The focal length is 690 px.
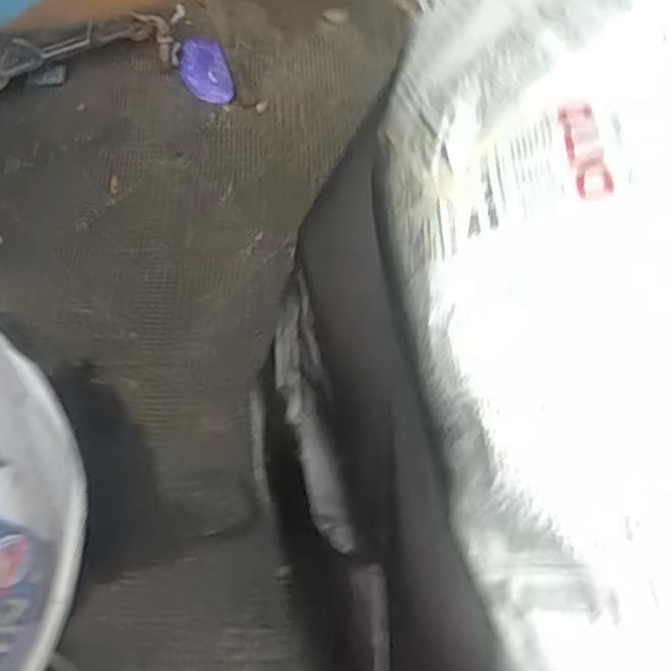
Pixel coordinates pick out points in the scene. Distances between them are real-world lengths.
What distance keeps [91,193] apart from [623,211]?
150.4cm

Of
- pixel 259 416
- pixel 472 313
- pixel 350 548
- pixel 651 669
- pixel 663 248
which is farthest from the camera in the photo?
pixel 259 416

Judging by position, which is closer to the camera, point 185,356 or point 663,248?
point 663,248

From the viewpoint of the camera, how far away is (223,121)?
174.1 centimetres

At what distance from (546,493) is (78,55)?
182.4 cm

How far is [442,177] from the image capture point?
46.0cm

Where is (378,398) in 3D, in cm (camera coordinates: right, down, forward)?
(3.4, 4.9, 60.8)

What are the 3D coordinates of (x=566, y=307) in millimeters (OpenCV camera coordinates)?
(130, -20, 413)

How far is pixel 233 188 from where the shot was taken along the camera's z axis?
1673mm

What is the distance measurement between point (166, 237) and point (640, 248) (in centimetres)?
137.5

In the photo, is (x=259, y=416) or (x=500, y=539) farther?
(x=259, y=416)

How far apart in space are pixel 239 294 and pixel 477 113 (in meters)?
1.168

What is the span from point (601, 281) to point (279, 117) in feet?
4.760

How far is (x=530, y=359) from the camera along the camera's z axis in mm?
416

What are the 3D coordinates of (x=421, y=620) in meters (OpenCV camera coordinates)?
(0.064, 0.222, 0.603)

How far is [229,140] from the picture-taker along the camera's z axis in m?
1.721

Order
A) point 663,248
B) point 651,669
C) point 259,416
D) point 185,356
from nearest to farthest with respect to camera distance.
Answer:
point 651,669 < point 663,248 < point 259,416 < point 185,356

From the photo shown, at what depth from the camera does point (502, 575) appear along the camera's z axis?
412 millimetres

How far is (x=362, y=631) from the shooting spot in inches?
24.65

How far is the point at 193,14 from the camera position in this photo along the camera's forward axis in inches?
71.28

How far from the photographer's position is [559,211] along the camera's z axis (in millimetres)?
416

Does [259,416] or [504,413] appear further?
[259,416]

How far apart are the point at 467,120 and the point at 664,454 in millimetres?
226
